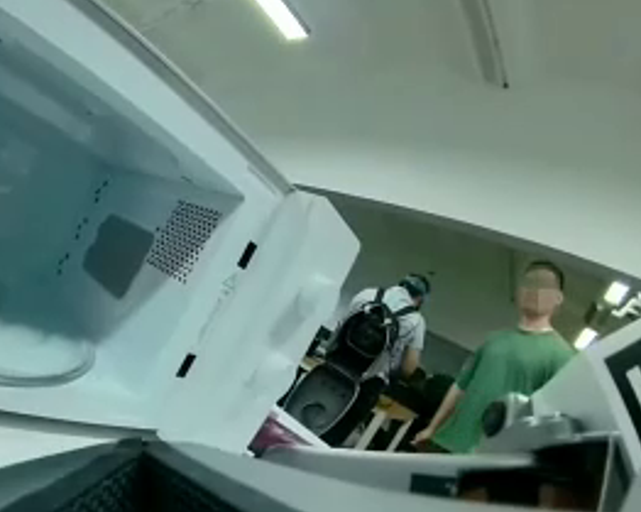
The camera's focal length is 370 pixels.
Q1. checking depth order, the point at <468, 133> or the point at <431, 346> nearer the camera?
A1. point at <468, 133>

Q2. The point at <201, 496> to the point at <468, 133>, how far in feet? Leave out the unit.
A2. 11.8

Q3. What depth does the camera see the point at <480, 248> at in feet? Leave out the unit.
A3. 13.5

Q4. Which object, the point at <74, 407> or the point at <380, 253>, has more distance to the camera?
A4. point at <380, 253>

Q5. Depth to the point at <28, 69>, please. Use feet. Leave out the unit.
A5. 0.7

